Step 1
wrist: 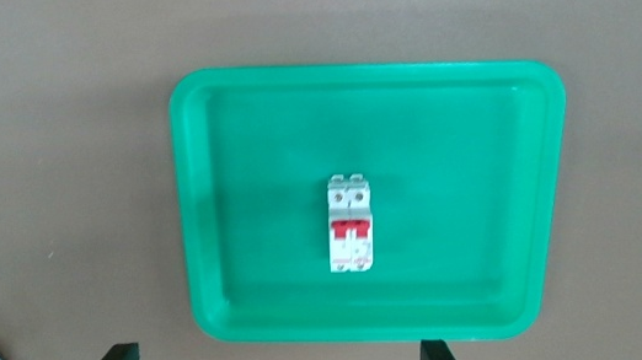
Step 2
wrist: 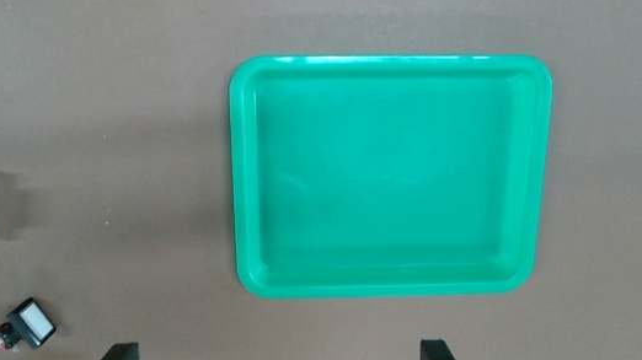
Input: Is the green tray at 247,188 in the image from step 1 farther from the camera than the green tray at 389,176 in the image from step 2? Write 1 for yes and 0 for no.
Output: 0
